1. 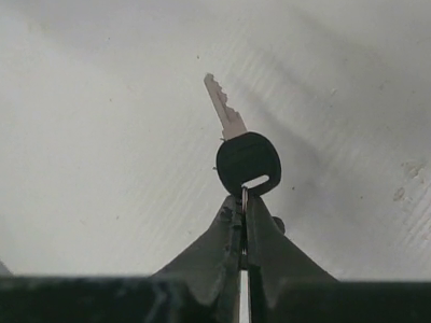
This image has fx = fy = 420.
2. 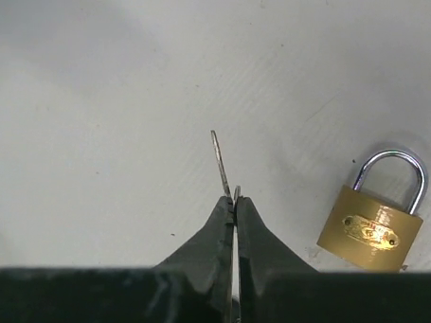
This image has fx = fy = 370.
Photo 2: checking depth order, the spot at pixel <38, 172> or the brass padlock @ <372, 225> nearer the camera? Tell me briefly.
I'd say the brass padlock @ <372, 225>.

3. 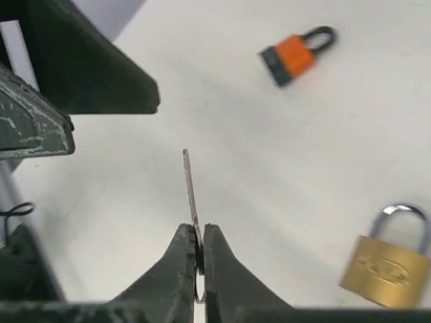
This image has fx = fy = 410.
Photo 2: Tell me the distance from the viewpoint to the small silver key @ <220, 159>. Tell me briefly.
Roughly 0.249m.

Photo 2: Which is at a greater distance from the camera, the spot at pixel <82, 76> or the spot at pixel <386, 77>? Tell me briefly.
The spot at pixel <82, 76>, it's more distant.

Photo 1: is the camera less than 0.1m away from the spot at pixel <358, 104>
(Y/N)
N.

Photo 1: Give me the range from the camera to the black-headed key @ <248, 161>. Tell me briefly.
The depth is 0.149m.

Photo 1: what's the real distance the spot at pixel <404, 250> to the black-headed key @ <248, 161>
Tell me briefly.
Approximately 0.094m.

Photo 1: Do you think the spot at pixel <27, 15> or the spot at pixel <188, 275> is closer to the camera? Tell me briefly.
The nearer one is the spot at pixel <188, 275>.

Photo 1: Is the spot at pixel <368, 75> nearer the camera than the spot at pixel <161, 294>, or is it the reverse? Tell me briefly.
Going with the spot at pixel <161, 294>.

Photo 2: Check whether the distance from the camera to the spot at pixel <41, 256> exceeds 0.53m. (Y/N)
N.

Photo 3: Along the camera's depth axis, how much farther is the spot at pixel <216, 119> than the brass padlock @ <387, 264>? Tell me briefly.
Around 0.182m deeper.

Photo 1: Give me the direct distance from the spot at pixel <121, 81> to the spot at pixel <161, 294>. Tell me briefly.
It's about 0.228m.

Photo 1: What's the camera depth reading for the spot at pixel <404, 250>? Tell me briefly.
0.188m from the camera.

